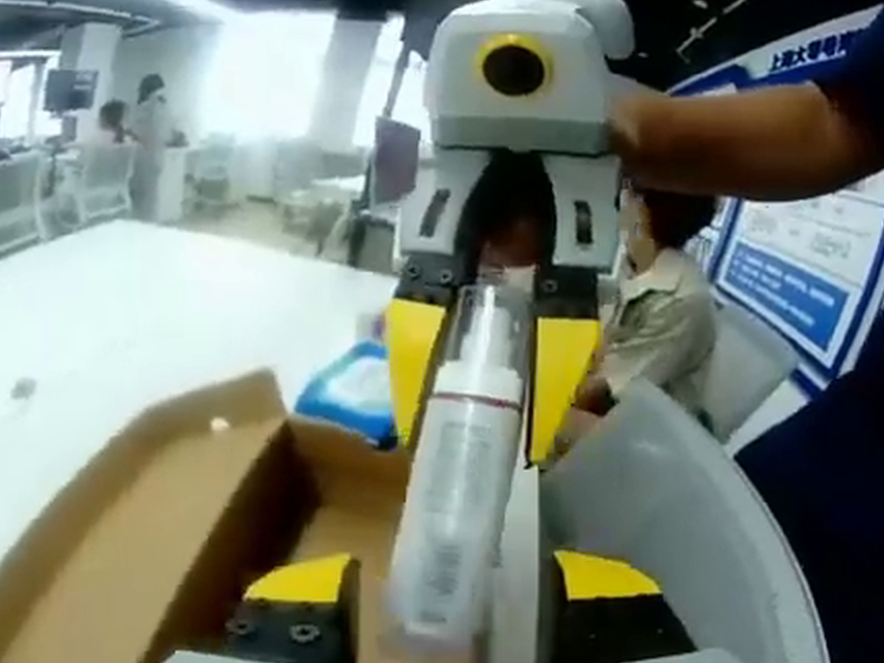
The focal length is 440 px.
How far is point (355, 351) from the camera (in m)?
0.540
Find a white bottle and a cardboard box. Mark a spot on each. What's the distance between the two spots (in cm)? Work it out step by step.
White bottle: pixel (468, 447), depth ≈ 11.6 cm
Cardboard box: pixel (221, 489), depth ≈ 24.1 cm
Difference in the image plane ≈ 16.2 cm
Depth difference = 24.1 - 11.6 = 12.5 cm
Straight-line distance = sqrt(difference in the image plane^2 + depth difference^2) = sqrt(16.2^2 + 12.5^2) = 20.5 cm
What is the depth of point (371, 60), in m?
3.934
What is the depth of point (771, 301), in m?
1.624
